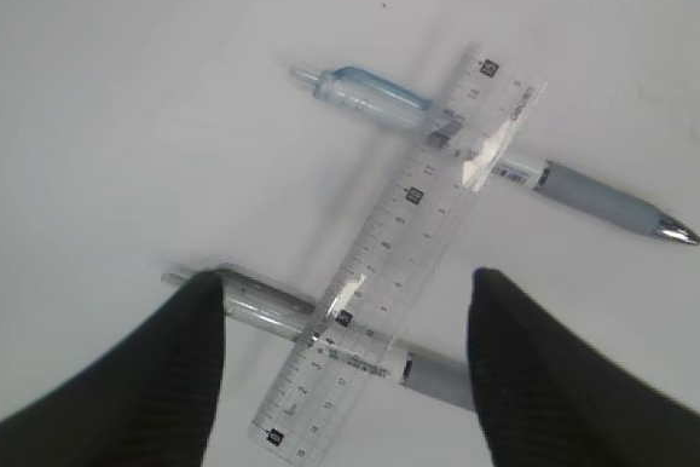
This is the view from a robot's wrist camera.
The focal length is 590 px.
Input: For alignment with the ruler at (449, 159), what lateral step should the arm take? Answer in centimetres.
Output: Right 3.6 centimetres
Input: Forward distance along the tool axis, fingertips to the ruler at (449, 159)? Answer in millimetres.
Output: About 89 millimetres
